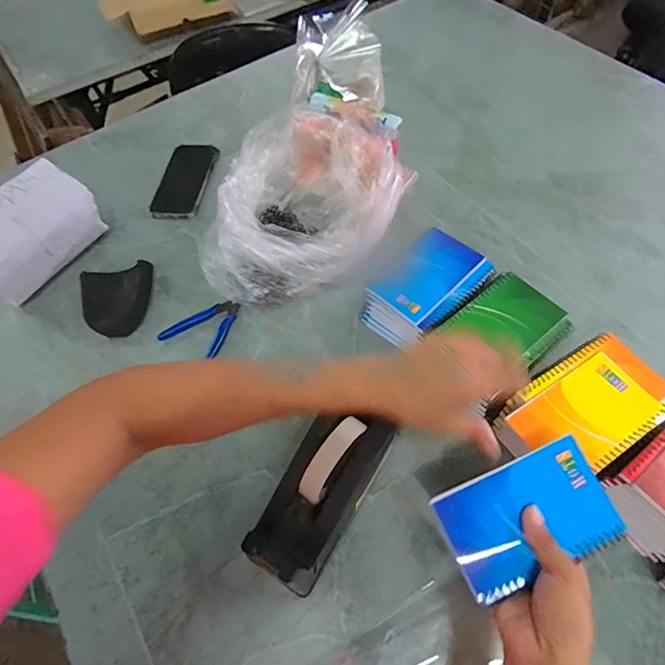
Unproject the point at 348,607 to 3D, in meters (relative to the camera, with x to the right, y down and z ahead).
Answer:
(0.016, 0.274, 0.443)

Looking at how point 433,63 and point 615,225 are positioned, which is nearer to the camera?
point 615,225

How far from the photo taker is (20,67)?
1303 millimetres

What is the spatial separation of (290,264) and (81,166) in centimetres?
54.5

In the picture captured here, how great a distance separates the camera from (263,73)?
0.907 meters

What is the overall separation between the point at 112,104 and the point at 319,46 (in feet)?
3.001

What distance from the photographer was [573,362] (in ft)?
1.497

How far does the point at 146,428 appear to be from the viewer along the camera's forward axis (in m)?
0.320

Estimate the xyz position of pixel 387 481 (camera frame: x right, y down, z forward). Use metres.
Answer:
(0.061, 0.165, 0.492)

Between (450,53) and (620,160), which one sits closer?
(620,160)

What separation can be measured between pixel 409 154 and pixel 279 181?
0.232 meters

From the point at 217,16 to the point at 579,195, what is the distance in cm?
119.4

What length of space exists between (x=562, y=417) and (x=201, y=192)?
62.9 cm

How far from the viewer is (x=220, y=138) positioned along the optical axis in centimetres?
88.6

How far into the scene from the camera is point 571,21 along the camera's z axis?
5.661 feet

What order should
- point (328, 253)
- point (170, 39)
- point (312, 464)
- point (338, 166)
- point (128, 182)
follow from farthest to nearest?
point (170, 39) > point (128, 182) > point (338, 166) > point (328, 253) > point (312, 464)

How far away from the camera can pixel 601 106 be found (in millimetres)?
848

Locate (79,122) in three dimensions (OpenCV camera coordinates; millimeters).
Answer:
(-784, -650, 1376)

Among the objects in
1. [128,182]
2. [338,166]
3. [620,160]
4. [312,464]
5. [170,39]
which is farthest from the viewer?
[170,39]

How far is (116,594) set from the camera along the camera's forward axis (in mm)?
467

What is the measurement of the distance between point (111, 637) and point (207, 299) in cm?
40.9

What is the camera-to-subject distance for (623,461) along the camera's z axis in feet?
1.354
